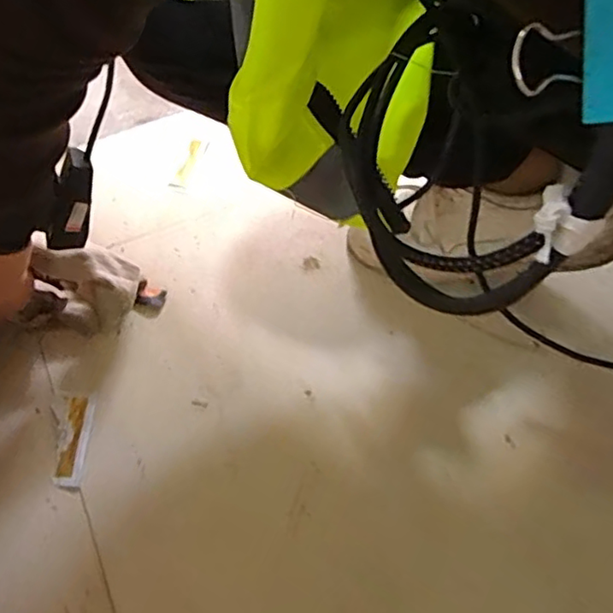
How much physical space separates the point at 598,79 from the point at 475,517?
0.424 meters

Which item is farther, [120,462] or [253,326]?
[253,326]

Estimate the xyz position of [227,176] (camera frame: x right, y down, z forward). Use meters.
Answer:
(-0.096, -0.154, 0.704)

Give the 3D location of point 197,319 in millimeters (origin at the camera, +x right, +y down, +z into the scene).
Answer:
(-109, 11, 589)

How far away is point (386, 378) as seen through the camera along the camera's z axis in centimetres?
57.2

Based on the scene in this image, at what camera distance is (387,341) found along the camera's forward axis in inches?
23.36

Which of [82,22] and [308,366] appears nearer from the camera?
[82,22]

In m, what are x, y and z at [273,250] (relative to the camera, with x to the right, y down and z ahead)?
(-0.040, -0.061, 0.646)

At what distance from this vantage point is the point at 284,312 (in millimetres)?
600

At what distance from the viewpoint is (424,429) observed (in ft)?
1.809

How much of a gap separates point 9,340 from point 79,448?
0.142 metres

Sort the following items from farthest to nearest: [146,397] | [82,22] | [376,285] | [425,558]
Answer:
[376,285] → [146,397] → [425,558] → [82,22]

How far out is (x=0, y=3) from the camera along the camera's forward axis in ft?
0.780

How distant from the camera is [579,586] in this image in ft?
1.586

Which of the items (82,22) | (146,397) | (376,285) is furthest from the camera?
(376,285)

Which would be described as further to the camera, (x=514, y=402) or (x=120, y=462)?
(x=514, y=402)

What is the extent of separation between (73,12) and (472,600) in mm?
458

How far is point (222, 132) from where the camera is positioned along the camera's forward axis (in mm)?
731

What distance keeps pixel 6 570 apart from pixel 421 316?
0.418 meters

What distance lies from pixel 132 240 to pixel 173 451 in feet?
0.800

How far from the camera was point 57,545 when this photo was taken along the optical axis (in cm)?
46.7

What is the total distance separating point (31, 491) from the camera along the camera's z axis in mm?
488

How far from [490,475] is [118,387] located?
1.054ft
